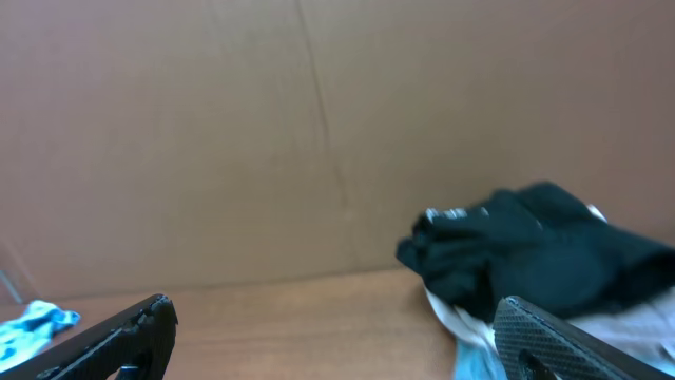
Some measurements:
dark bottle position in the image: No dark bottle visible
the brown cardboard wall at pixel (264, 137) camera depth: 583 mm
